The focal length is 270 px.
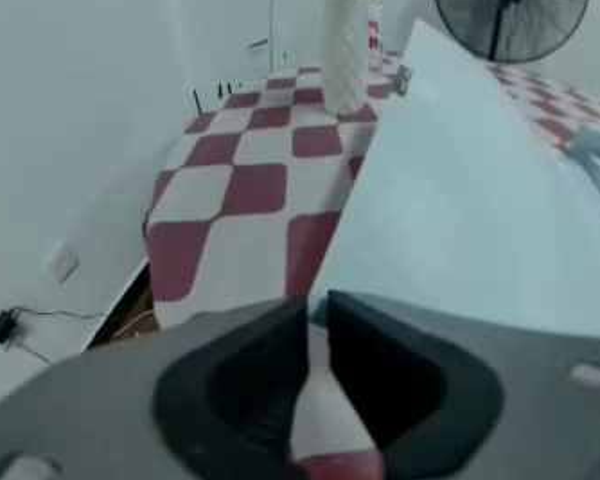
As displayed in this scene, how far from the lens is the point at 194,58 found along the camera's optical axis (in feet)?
2.96

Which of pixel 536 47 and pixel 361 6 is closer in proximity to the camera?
pixel 361 6

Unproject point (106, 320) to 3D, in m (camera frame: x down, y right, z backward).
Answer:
(0.333, -0.700, -0.919)

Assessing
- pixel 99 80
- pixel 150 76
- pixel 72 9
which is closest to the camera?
pixel 72 9

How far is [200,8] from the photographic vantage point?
0.78m

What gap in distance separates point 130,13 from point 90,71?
0.797 ft

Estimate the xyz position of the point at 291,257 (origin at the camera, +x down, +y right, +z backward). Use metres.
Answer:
(0.014, -0.006, -0.212)

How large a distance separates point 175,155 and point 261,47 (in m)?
1.27

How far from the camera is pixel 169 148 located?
985 mm

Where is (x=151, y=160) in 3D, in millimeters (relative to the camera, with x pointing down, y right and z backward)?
(-271, -562, -921)

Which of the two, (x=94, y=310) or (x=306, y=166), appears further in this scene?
(x=94, y=310)

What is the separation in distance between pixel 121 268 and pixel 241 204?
3.025ft

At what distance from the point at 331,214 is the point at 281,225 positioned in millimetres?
45

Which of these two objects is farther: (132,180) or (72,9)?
(132,180)

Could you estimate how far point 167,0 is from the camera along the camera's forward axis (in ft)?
2.23

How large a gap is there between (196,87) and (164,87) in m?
0.17

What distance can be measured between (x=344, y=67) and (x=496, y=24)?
1233mm

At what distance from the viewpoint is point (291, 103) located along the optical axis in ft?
1.36

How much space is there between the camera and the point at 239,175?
0.29 metres

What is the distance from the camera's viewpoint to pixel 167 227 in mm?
239

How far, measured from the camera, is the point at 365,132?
334 millimetres

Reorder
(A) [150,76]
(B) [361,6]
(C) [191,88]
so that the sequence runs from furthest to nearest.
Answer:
1. (C) [191,88]
2. (A) [150,76]
3. (B) [361,6]

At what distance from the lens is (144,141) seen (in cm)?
86.0
